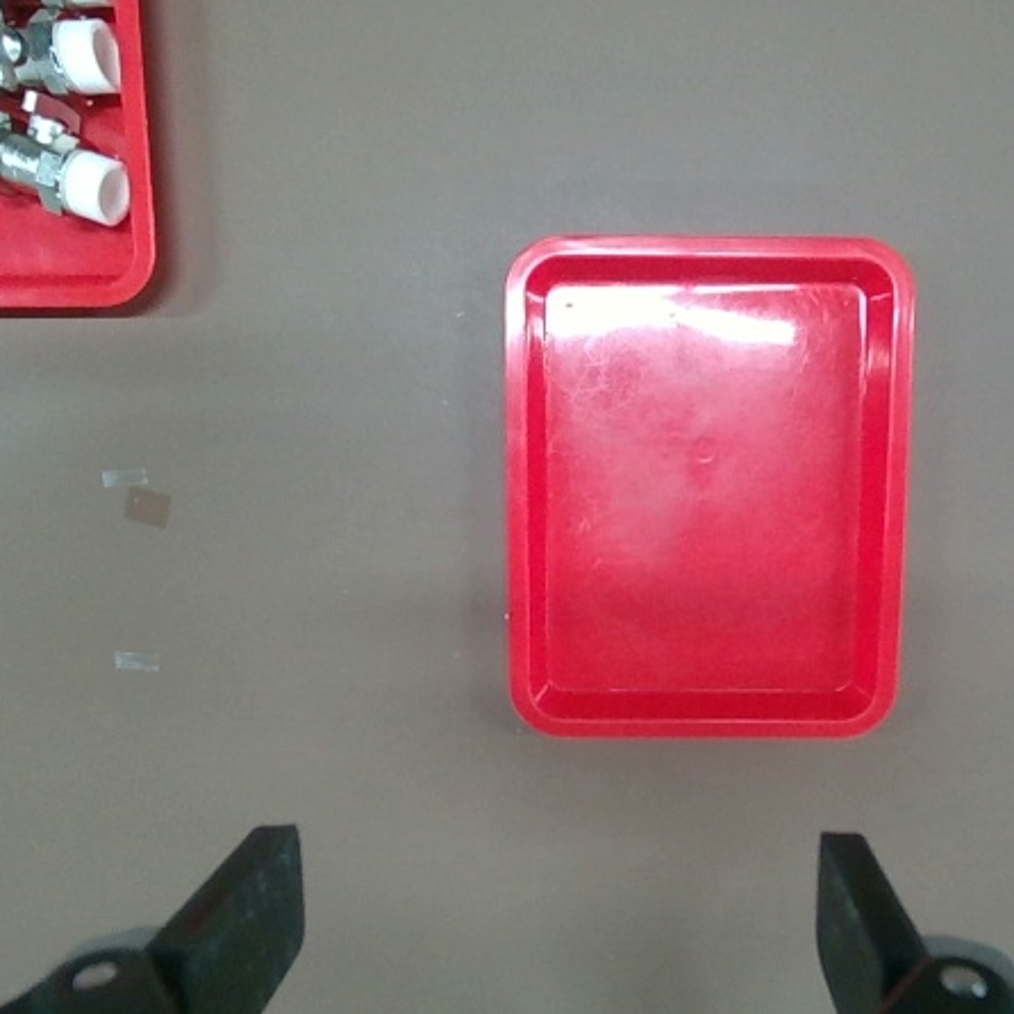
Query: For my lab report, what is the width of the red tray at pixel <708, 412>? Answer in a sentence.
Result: To fit around the red tray at pixel <708, 412>, the fingers should spread 10.2 in.
